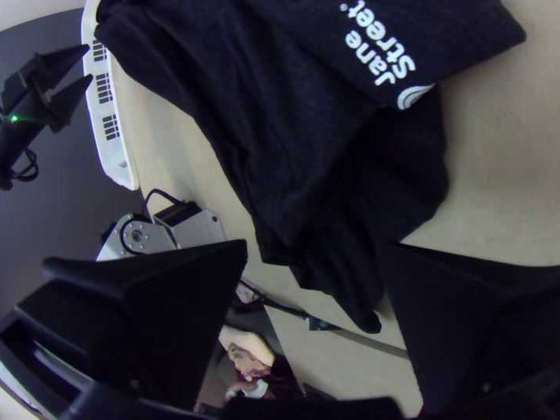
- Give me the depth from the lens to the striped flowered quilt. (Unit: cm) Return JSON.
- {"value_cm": null}
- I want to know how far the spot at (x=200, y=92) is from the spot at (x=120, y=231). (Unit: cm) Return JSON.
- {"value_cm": 18.1}
